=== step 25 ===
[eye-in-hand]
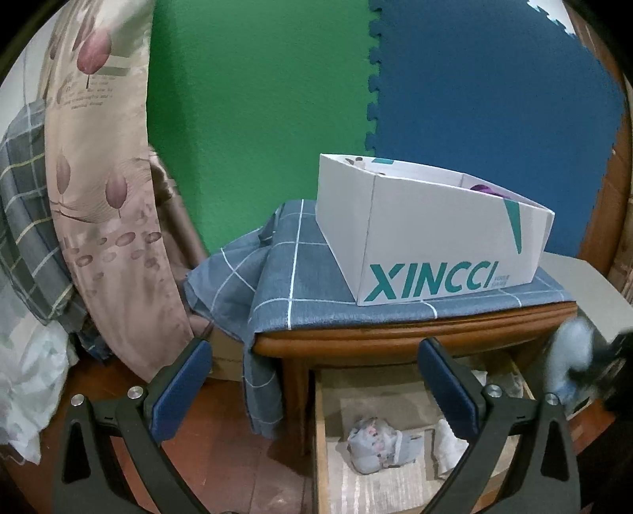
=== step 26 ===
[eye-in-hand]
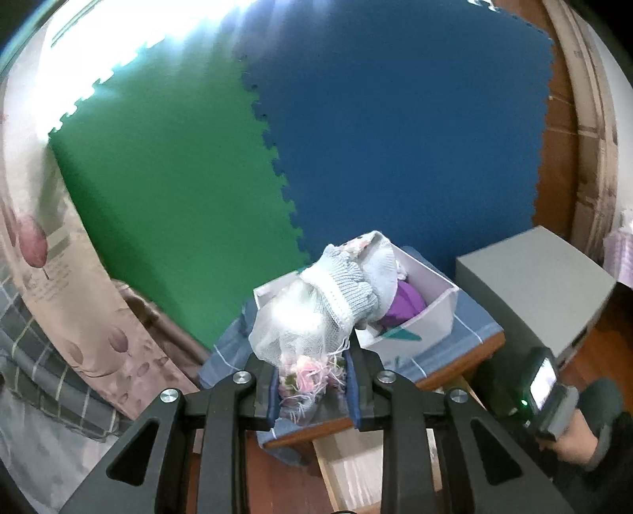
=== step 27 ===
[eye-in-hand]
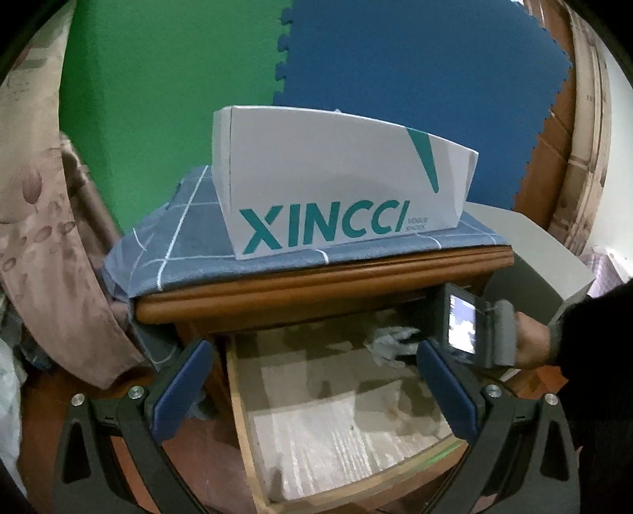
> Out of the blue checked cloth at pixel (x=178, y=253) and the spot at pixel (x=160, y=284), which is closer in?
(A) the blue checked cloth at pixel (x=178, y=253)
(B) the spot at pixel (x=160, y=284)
(B)
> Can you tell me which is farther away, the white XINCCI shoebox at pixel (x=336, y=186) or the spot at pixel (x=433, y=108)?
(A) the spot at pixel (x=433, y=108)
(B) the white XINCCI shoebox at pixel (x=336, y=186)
(A)
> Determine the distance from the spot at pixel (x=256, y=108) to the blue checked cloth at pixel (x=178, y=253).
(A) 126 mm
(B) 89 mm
(A)
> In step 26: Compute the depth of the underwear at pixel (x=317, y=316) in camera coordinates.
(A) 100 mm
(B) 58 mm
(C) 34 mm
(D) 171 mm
(A)
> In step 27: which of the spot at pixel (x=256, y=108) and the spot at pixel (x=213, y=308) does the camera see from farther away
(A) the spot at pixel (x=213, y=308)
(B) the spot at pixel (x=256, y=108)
(A)
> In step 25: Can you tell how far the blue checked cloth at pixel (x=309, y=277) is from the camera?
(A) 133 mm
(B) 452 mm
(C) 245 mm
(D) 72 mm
(C)
